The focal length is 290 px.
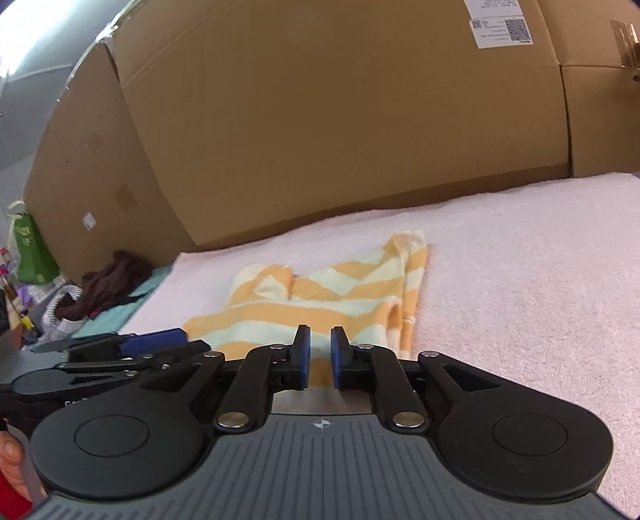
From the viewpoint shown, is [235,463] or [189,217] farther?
[189,217]

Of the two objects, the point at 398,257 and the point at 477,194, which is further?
the point at 477,194

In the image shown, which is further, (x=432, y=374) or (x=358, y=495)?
(x=432, y=374)

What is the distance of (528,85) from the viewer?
0.804 feet

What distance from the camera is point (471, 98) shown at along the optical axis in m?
0.283

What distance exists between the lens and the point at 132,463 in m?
0.036

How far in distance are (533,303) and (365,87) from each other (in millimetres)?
293

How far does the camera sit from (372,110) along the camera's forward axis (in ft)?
1.080

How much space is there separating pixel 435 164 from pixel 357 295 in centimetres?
22.5

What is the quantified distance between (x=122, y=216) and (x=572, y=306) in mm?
814

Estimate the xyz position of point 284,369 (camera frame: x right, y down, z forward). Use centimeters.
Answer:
(-1.2, 3.5, 8.9)

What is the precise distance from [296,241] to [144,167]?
370mm

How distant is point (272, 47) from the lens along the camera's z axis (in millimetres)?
307

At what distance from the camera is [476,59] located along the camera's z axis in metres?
0.251

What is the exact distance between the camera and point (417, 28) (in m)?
0.250

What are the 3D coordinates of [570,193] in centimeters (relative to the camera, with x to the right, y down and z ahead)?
(29.1, -7.6, 25.4)

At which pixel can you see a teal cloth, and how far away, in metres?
(119, 308), 0.536 metres

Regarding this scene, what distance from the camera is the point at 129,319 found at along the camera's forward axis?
45.0 centimetres
